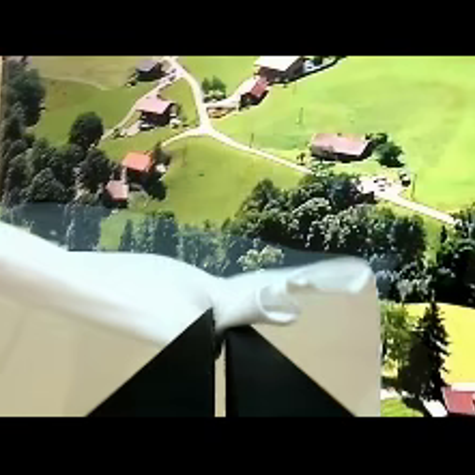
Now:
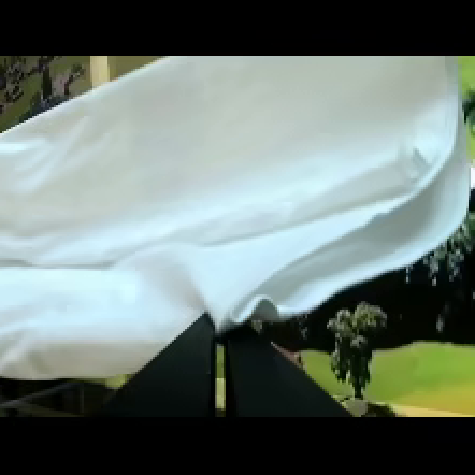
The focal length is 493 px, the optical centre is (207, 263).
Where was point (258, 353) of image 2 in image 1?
on the gripper
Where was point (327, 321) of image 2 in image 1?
out of view
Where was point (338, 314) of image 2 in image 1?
out of view
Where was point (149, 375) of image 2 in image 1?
on the gripper
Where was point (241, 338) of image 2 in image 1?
on the gripper
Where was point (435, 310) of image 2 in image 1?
out of view
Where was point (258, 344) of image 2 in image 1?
on the gripper
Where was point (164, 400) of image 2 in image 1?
on the gripper
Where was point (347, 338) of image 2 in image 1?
out of view
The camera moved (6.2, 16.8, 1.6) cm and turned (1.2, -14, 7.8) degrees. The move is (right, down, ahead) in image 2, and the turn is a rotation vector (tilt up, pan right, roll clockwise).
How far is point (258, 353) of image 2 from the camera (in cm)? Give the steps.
Match in image 1: it moves with the camera, so can't triangulate
Depth ≈ 12.7 cm
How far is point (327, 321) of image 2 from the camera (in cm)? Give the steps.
Match in image 1: out of view, so can't triangulate
Depth ≈ 32.6 cm
